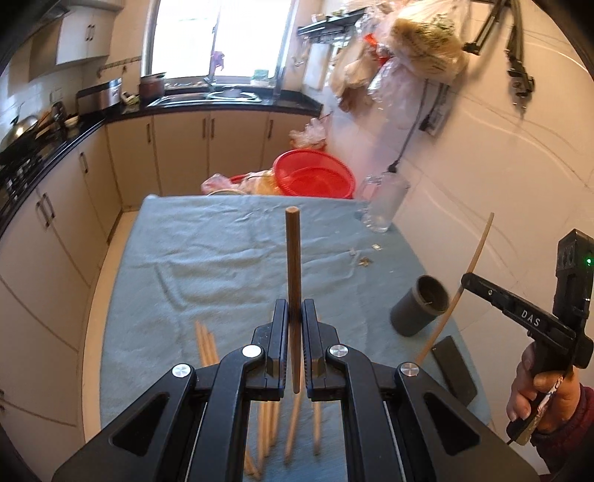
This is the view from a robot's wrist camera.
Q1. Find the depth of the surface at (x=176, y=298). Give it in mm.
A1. Around 344 mm.

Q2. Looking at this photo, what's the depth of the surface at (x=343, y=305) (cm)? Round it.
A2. Around 41 cm.

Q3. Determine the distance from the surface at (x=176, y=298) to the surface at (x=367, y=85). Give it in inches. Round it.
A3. Around 40 in.

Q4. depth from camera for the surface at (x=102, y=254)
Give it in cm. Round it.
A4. Around 107 cm.

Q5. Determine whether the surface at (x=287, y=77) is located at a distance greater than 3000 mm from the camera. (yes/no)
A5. No.

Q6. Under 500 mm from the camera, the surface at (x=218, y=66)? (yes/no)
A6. No.

